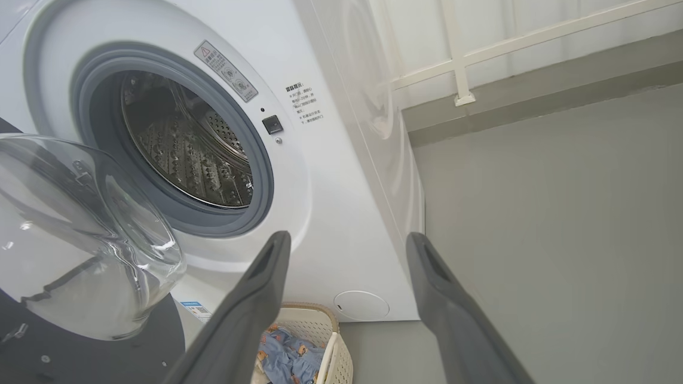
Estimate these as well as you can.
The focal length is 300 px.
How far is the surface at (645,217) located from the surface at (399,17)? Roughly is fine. It's about 98 cm.
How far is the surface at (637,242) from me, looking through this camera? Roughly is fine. Its depth is about 55 cm.
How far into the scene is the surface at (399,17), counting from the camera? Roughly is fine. The camera is 114 cm from the surface at (399,17).
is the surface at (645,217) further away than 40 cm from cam yes
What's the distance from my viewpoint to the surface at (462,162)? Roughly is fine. 100 cm, roughly.
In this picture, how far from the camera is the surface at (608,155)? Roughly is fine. Looks like 77 cm.
